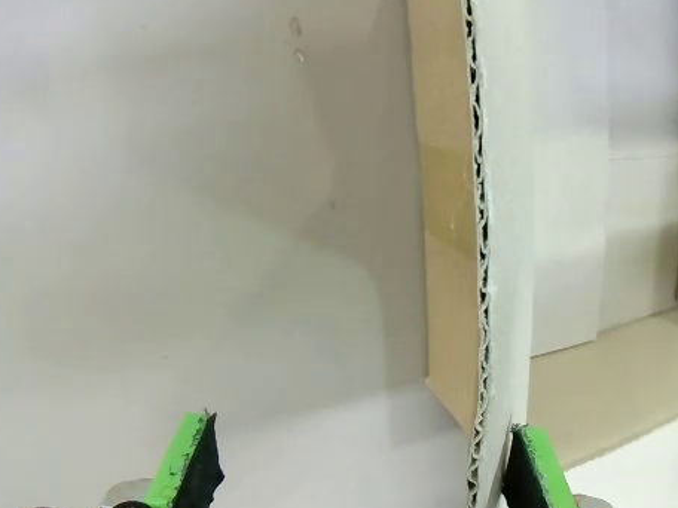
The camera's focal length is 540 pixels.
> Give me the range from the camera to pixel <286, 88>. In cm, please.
Roughly 25.6 centimeters from the viewpoint.
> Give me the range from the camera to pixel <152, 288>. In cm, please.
Roughly 26.4 centimeters from the viewpoint.
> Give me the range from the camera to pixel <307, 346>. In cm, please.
Roughly 29.7 centimeters from the viewpoint.
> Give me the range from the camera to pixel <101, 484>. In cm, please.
Roughly 28.5 centimeters from the viewpoint.
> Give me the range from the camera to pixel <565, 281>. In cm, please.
Roughly 32.5 centimeters from the viewpoint.
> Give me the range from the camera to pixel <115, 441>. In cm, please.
Roughly 28.1 centimeters from the viewpoint.
